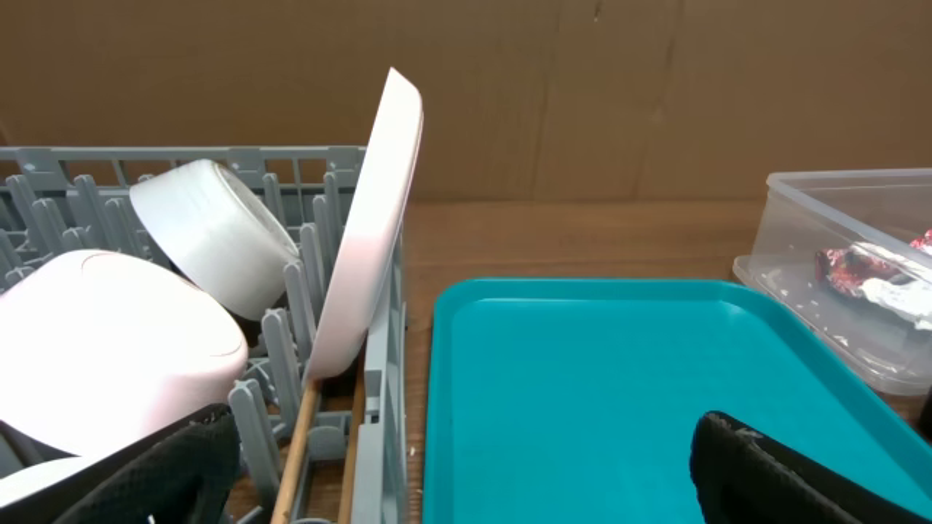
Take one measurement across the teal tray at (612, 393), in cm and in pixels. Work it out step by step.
True span ≈ 30.6 cm
Edge pixels: (428, 401), (881, 401)
Span in the image = 881 - 428 = 453 px
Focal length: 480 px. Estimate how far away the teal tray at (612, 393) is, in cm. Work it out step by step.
Depth = focal length * true span / span in the image = 480 * 30.6 / 453 = 32.4 cm
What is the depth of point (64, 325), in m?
0.186
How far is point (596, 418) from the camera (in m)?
0.314
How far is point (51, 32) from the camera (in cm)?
47.6
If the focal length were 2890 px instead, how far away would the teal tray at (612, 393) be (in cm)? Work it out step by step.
Depth = focal length * true span / span in the image = 2890 * 30.6 / 453 = 195.2 cm
